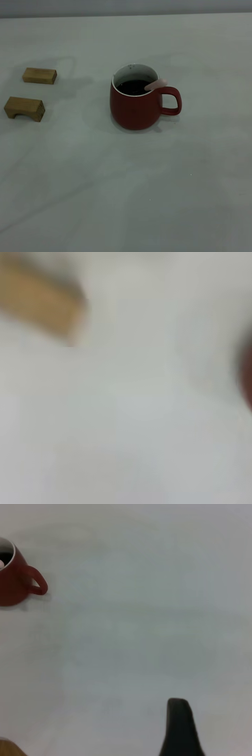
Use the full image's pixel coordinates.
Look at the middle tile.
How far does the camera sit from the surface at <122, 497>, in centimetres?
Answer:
The surface at <122, 497> sits about 43.4 centimetres away.
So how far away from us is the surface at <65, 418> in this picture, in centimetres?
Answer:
About 39.2 centimetres.
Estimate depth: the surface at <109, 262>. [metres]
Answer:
I'd estimate 0.341 metres.
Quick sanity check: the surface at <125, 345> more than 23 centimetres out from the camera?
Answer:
yes
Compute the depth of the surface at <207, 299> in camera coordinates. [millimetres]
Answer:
I'd say 365 millimetres.
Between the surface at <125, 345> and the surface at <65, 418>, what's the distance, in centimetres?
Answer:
Somewhere around 8.0 centimetres.
